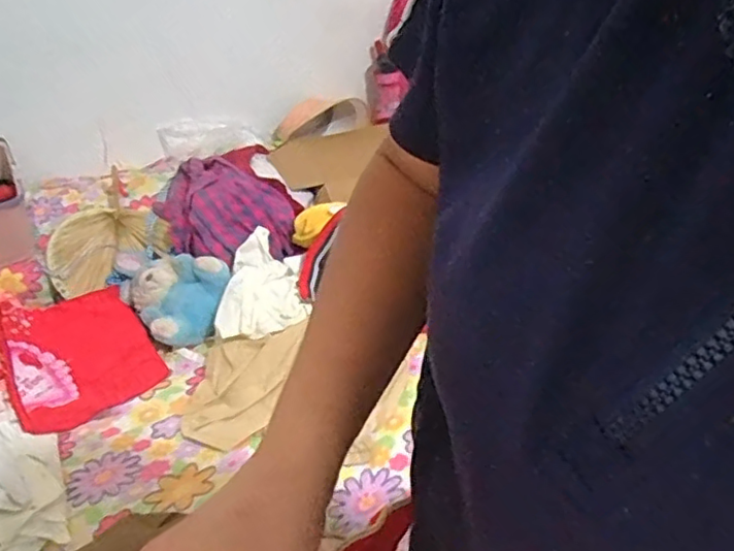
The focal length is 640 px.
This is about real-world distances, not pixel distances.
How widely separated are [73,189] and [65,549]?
0.93 m

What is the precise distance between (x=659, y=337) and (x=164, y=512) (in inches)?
36.54

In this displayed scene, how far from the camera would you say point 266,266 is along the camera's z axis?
4.355 feet

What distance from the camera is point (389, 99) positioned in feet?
5.95

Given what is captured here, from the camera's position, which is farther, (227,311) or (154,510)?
(227,311)

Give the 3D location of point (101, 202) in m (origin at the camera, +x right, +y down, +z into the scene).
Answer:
(-0.651, -0.178, 1.532)

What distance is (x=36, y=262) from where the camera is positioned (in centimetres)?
139.7

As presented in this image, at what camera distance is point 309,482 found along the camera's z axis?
0.881 ft

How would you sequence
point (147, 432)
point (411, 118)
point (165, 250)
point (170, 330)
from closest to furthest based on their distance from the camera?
point (411, 118) → point (147, 432) → point (170, 330) → point (165, 250)

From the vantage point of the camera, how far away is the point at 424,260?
32.6 centimetres

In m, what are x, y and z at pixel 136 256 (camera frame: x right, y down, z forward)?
(-0.510, -0.042, 1.387)

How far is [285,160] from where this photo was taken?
5.569ft

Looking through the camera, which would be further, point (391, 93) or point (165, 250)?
point (391, 93)

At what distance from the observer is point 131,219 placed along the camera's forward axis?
1.49 metres

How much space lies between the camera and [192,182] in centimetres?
146.1

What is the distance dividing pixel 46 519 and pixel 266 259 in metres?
0.62

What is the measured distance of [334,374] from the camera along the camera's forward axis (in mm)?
301

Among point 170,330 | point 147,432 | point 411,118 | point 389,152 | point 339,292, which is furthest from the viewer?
point 170,330

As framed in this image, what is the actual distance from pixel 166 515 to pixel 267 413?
0.772 feet

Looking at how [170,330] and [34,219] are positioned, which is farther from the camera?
[34,219]

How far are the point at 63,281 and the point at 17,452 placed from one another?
473mm

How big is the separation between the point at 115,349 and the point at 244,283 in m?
0.30

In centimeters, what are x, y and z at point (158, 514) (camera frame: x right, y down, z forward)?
(-32.8, 37.5, 98.8)
